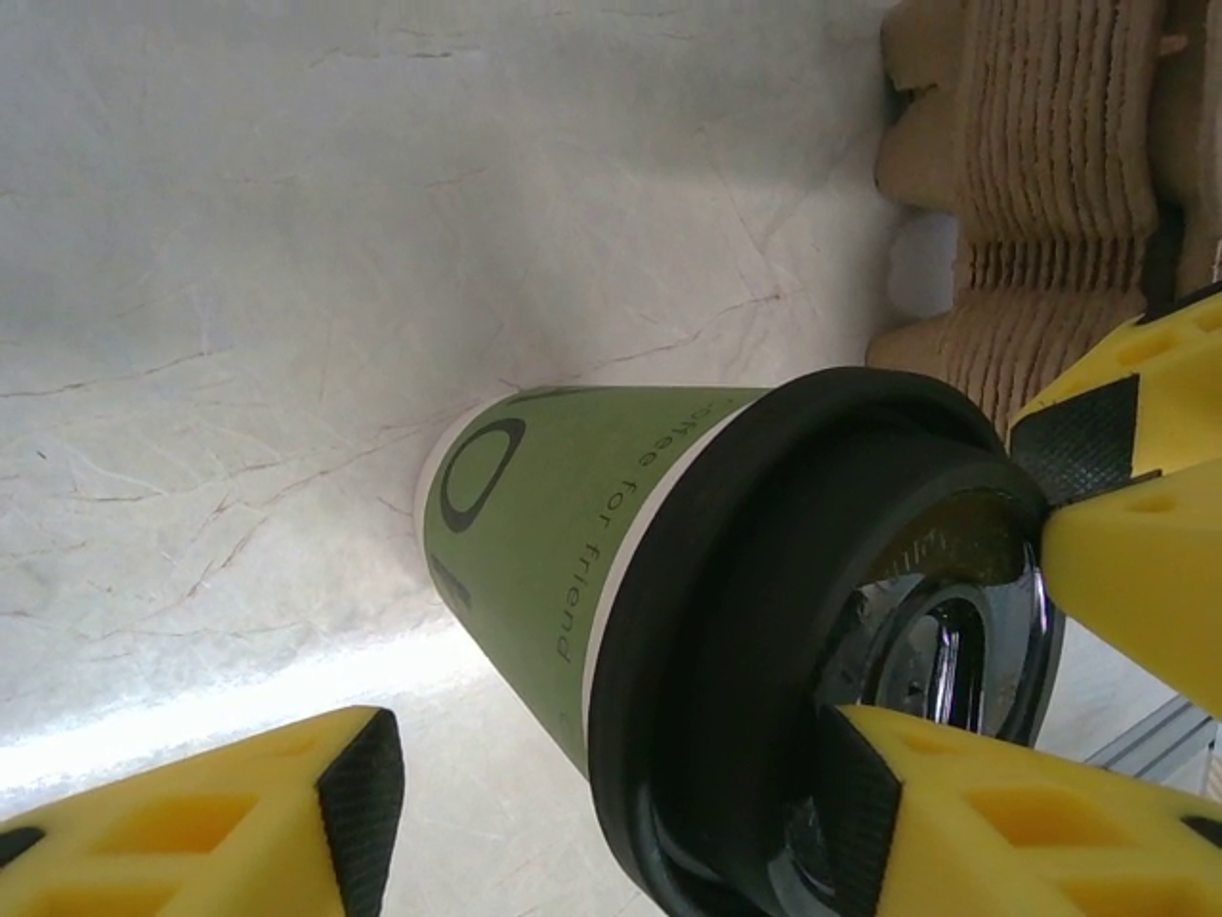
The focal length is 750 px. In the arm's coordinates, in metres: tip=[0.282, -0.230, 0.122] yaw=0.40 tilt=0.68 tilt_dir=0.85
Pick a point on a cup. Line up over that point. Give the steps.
Cup: pixel (575, 514)
Going straight down, the gripper lands at: (606, 744)
Gap right in the image: about 0.013 m, after correcting for the viewing angle (in raw pixels, the point is left of the landing spot)
Gap up in the image: about 0.023 m
Image right, in the arm's axes = (cos(yaw), sin(yaw)) = (cos(0.40), sin(0.40)) = (0.921, 0.389)
Image up, in the arm's axes = (-sin(yaw), cos(yaw)) = (-0.389, 0.921)
Move = gap right * image right + gap up * image up = 0.013 * (0.921, 0.389) + 0.023 * (-0.389, 0.921) = (0.003, 0.026) m
Goal = tip + move = (0.282, -0.230) + (0.003, 0.026) = (0.285, -0.204) m
Length of the move = sqrt(0.003^2 + 0.026^2) = 0.026 m
Lined up already (within 0.02 m)? 0.026 >= 0.02, so no
